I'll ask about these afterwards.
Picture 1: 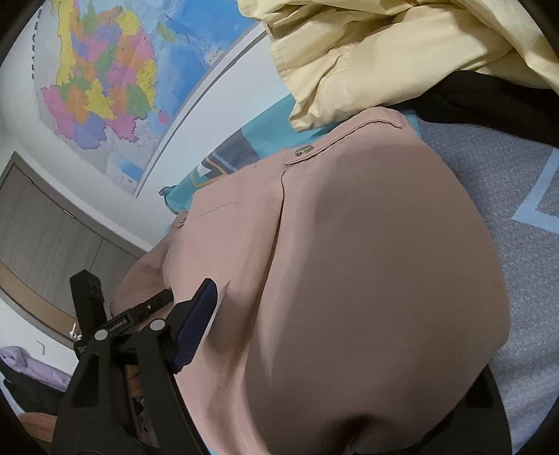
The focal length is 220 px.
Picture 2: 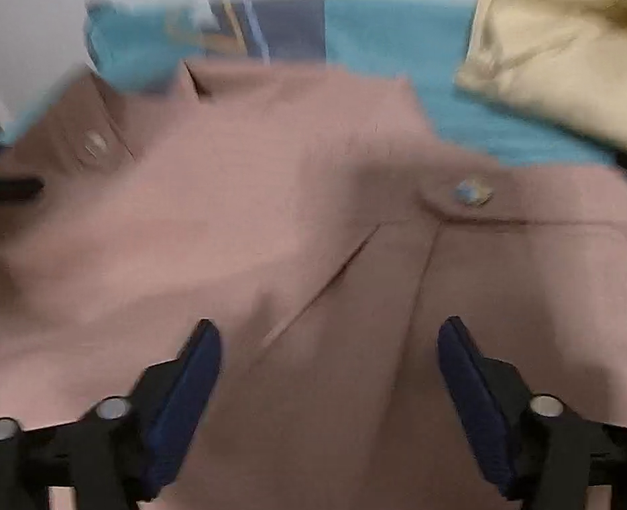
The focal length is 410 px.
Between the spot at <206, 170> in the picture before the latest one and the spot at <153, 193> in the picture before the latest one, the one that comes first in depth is the spot at <206, 170> in the picture before the latest one.
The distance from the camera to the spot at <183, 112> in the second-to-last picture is 33.2 cm.
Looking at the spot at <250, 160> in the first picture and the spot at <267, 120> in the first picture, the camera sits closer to the spot at <267, 120> in the first picture.
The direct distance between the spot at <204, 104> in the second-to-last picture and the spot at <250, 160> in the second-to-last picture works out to 13.4 cm.
